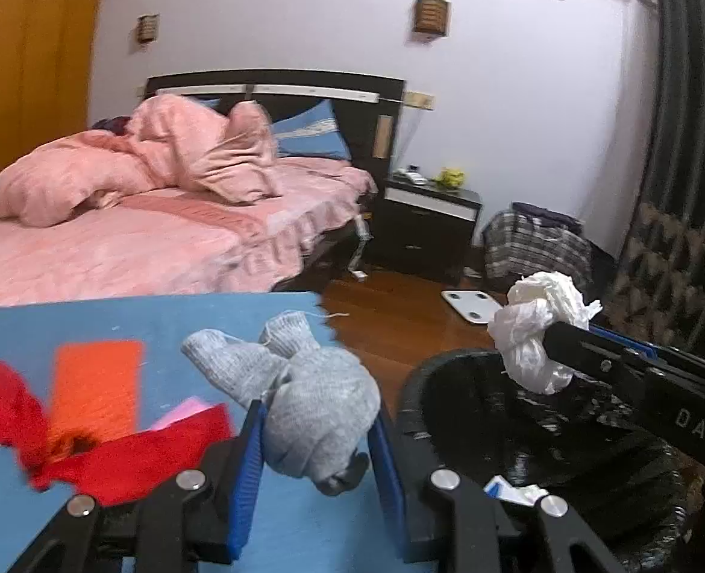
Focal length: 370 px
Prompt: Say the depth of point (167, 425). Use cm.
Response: About 23.8 centimetres.

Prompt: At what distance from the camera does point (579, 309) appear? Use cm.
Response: Close to 15.7 centimetres.

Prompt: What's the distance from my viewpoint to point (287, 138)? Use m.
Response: Looks like 1.914 metres.

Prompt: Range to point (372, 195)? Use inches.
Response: Approximately 78.4 inches.

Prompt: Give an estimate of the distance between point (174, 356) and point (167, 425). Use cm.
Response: roughly 11.8 centimetres

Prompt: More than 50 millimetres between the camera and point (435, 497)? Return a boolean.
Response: True

